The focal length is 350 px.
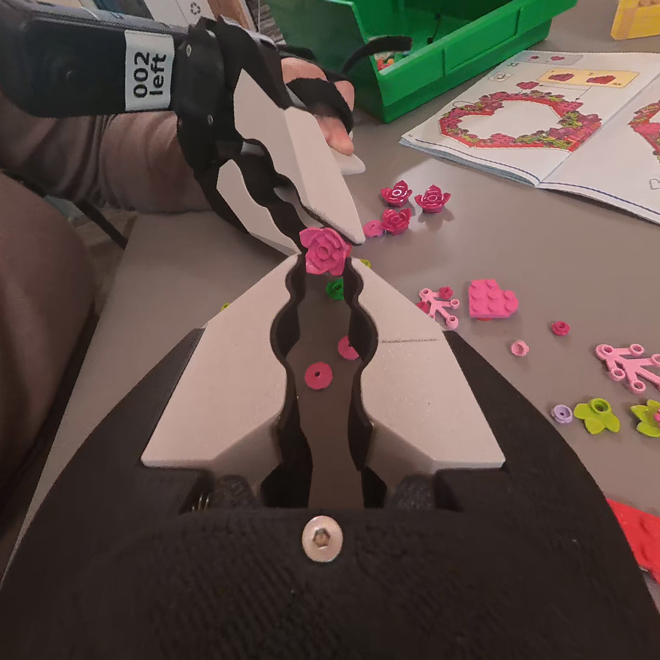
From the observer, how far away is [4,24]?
0.13 m

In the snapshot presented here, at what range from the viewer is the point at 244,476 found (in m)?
0.07

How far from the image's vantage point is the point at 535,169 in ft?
0.77

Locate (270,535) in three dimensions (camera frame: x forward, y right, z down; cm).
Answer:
(5.4, -0.8, 2.9)

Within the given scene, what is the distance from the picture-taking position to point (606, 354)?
16.3 cm

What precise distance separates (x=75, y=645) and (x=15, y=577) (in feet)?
0.06

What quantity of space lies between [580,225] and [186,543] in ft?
0.81

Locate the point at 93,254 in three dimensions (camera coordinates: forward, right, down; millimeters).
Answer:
(1685, -1155, -384)

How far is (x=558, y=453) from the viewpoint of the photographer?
0.225 feet

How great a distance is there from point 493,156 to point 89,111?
10.21 inches

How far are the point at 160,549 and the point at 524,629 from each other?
0.155 ft

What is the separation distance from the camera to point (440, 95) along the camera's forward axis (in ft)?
1.06

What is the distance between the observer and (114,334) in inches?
10.78

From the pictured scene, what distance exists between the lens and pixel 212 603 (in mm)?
48

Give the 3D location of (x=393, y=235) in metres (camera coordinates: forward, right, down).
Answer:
(0.244, 0.045, -0.069)

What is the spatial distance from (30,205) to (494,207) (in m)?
0.34

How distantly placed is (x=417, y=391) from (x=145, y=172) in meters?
0.34

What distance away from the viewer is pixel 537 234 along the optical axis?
0.21 metres
